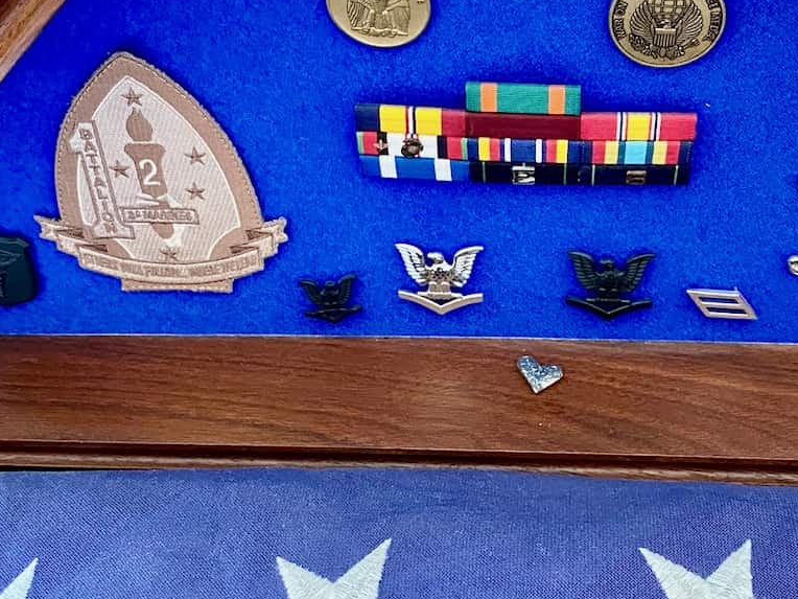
* **the eagle medal pendant @ [667, 17] distance from lens:** 33.8 centimeters.
* **the spot at pixel [493, 342] distance from lens:** 42.1 centimeters.
* **the spot at pixel [780, 485] distance from lens:** 39.0 centimeters.
* **the spot at pixel [482, 138] distance from lens:** 36.7 centimeters.
